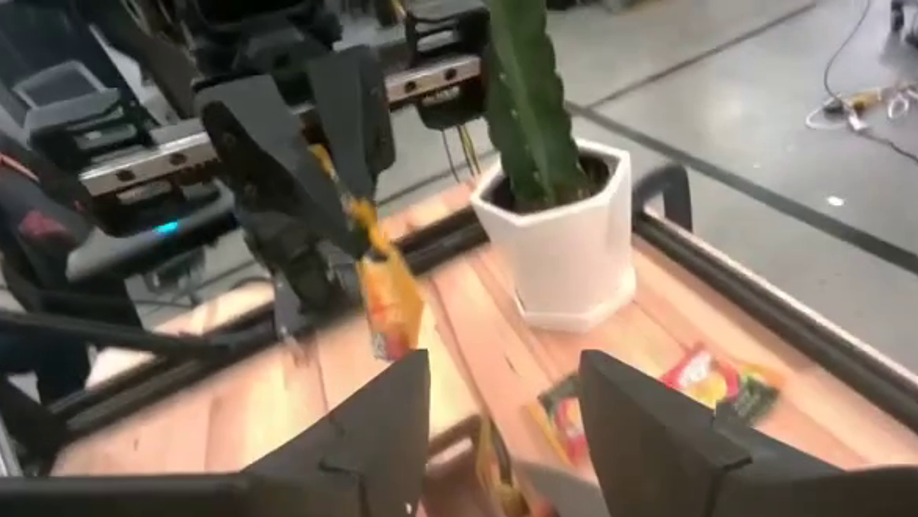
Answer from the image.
Suppose the wrist-camera picture is spun 180 degrees. Of the orange sachet seen at (387, 298) or the tall green cactus seen at (524, 86), which ends up closer to the image's bottom? -> The tall green cactus
A list sorted from nearest to farthest from the camera puts the orange sachet seen at (387, 298) before the tall green cactus seen at (524, 86). Is that order wrong or correct? -> Correct
